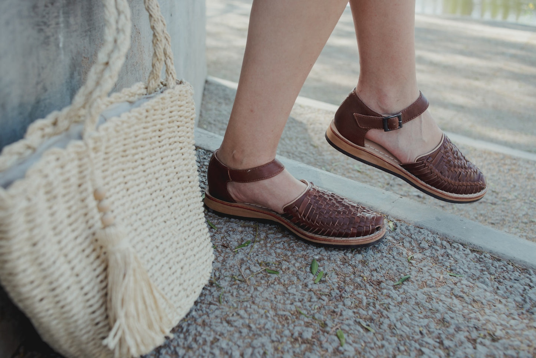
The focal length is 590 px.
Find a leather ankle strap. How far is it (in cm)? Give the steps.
Position in the image: (372, 120)
Edges: (335, 121), (427, 108)
Size in pixels = √((427 − 335)² + (121 − 108)²) = 93 px
True size ≈ 13.2 cm
Depth = focal length × true size / size in pixels = 590 × 13.2 / 93 = 83.7 cm
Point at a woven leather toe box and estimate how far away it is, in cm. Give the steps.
Position in the image: (332, 215)
Edges: (285, 207), (382, 226)
Size in pixels = √((382 − 285)² + (226 − 207)²) = 99 px
True size ≈ 12.5 cm
Depth = focal length × true size / size in pixels = 590 × 12.5 / 99 = 74.5 cm
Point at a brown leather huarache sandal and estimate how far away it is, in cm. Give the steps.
Position in the image: (301, 212)
Edges: (208, 179), (383, 236)
Size in pixels = √((383 − 208)² + (236 − 179)²) = 184 px
True size ≈ 23.6 cm
Depth = focal length × true size / size in pixels = 590 × 23.6 / 184 = 75.7 cm
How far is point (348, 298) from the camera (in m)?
0.68
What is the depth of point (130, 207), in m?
0.58
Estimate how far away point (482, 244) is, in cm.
80.3
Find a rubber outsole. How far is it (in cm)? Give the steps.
Position in the image: (294, 229)
Edges: (204, 202), (381, 240)
Size in pixels = √((381 − 204)² + (240 − 202)²) = 181 px
True size ≈ 23.8 cm
Depth = focal length × true size / size in pixels = 590 × 23.8 / 181 = 77.6 cm
